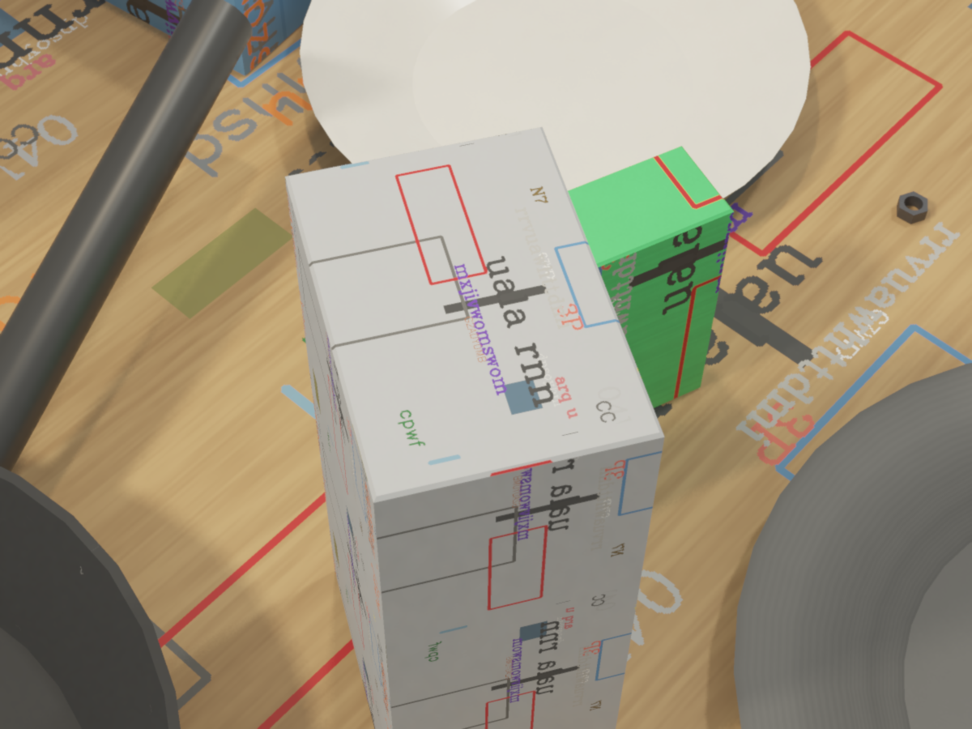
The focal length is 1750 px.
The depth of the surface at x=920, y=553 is 52.1 cm.
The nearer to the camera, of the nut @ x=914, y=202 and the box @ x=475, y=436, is the box.
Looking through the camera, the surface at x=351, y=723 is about 49.5 cm away.
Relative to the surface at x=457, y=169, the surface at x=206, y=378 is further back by 18.3 cm.
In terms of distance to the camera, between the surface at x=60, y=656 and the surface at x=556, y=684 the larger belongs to the surface at x=60, y=656.
